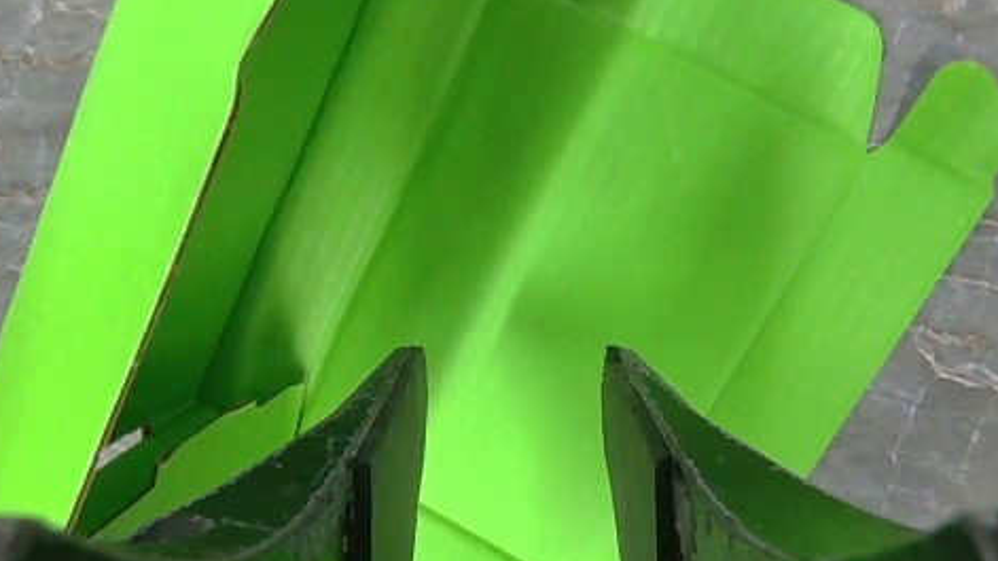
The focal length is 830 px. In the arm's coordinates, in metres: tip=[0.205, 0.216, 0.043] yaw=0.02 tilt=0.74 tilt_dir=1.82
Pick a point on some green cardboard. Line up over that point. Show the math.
Green cardboard: pixel (369, 132)
Where the gripper would land: (540, 327)
Gap right in the image ~ -0.036 m
Gap up in the image ~ 0.042 m
Image right, in the arm's axes = (cos(yaw), sin(yaw)) = (cos(0.02), sin(0.02)) = (1.000, 0.020)
Image up, in the arm's axes = (-sin(yaw), cos(yaw)) = (-0.020, 1.000)
Move = gap right * image right + gap up * image up = -0.036 * (1.000, 0.020) + 0.042 * (-0.020, 1.000) = (-0.037, 0.041) m
Target = tip + move = (0.205, 0.216) + (-0.037, 0.041) = (0.168, 0.257) m
Length of the move = sqrt((-0.037)**2 + 0.041**2) = 0.055 m
Lined up already (within 0.02 m)? 0.055 >= 0.02, so no
